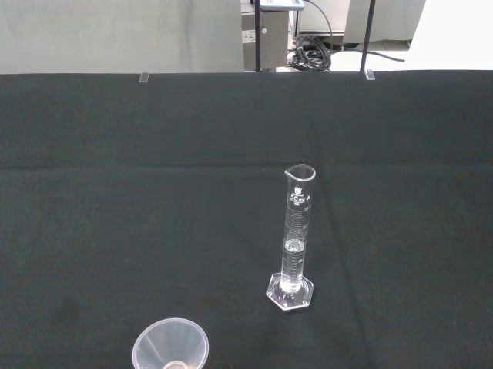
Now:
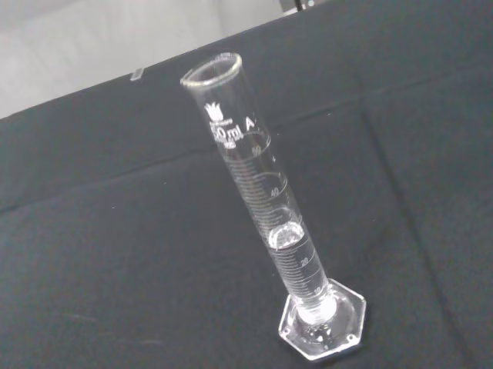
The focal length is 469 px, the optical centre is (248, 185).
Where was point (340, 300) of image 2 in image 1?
[302, 283]
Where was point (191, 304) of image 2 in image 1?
[210, 268]
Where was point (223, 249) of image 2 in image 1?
[229, 239]
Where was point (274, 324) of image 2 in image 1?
[263, 288]
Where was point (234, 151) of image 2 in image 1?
[297, 206]
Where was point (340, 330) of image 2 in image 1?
[300, 297]
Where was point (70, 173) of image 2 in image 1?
[98, 151]
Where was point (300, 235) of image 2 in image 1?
[301, 247]
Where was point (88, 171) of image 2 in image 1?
[114, 153]
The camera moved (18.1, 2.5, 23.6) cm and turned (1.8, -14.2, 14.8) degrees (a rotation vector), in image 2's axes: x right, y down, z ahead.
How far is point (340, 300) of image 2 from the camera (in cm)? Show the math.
In image 1: (302, 283)
Lens distortion: small
With the camera's turn undone = (302, 283) rotated by (-1.8, 14.2, -14.8) degrees = (453, 272)
Disparity in x = 453 - 340 = 113 px
Pixels from centre = 453 - 248 = 205 px
Depth = (focal length * move right - pixels from centre * move ahead) / disparity = (469 * 18.1 - 205 * 23.6) / 113 = (8488.9 - 4838) / 113 = 3650.9 / 113 = 32.3 cm
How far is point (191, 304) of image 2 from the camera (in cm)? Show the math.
In image 1: (210, 268)
Lens distortion: small
With the camera's turn undone = (210, 268) rotated by (-1.8, 14.2, -14.8) degrees = (351, 277)
Disparity in x = 351 - 191 = 160 px
Pixels from centre = 351 - 248 = 103 px
Depth = (focal length * move right - pixels from centre * move ahead) / disparity = (469 * 18.1 - 103 * 23.6) / 160 = (8488.9 - 2430.8) / 160 = 6058.1 / 160 = 37.9 cm
